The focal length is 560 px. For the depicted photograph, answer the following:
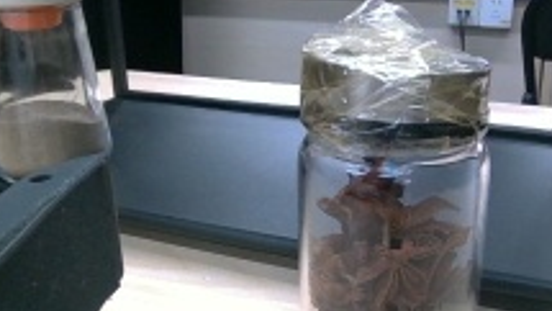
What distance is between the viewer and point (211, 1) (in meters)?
2.173

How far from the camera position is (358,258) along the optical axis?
0.608 ft

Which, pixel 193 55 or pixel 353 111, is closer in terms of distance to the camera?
pixel 353 111

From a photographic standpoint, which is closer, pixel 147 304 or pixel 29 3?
pixel 147 304

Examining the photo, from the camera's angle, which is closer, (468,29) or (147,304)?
(147,304)

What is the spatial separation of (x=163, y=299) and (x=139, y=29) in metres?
1.315

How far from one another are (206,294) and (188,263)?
3.6cm

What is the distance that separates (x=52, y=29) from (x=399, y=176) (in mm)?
280

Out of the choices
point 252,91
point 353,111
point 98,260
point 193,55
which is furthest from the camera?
point 193,55

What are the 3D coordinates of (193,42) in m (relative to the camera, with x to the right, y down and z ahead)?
(-0.320, -0.452, 2.266)

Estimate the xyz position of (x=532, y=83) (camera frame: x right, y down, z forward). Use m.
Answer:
(0.568, -0.159, 1.176)

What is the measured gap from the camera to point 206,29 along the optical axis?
2218mm

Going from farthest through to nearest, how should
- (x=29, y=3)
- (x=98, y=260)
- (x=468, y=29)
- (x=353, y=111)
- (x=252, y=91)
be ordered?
(x=468, y=29) → (x=252, y=91) → (x=29, y=3) → (x=353, y=111) → (x=98, y=260)

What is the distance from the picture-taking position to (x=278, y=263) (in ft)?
1.057

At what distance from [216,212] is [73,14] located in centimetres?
16.2

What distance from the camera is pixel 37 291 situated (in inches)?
2.91

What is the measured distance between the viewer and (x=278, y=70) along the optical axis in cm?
212.2

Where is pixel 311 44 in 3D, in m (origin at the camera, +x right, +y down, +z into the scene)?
(0.013, -0.038, 0.192)

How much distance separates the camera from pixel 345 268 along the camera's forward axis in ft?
0.621

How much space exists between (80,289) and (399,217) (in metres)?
0.114

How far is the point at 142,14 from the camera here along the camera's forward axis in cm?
151.6

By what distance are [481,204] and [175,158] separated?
29.9cm

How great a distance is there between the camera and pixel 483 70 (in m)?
0.172
